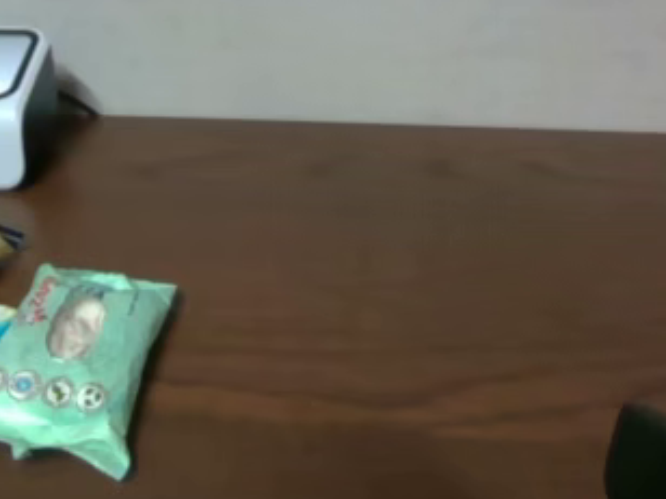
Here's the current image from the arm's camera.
What's the depth to pixel (437, 63)? -> 0.586 m
Judging from the image, how far is pixel (437, 63) from pixel (100, 98)? -> 0.288 m
Can you estimate how far pixel (200, 236) is from pixel (141, 495)? -> 0.199 m
